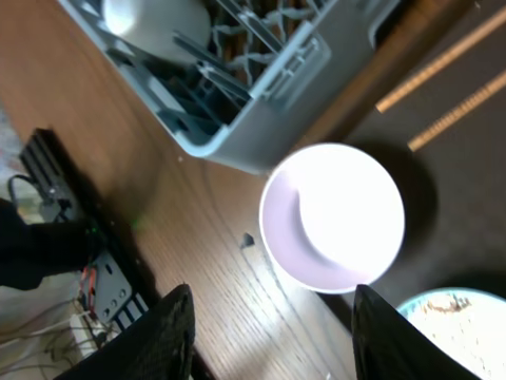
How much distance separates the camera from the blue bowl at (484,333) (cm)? It's roughly 26cm from the lens.
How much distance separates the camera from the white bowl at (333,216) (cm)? It's roughly 32cm from the lens.
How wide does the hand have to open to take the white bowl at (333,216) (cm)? About 12cm, judging by the image.
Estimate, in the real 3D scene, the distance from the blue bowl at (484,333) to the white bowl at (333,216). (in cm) About 15cm, straight-line.
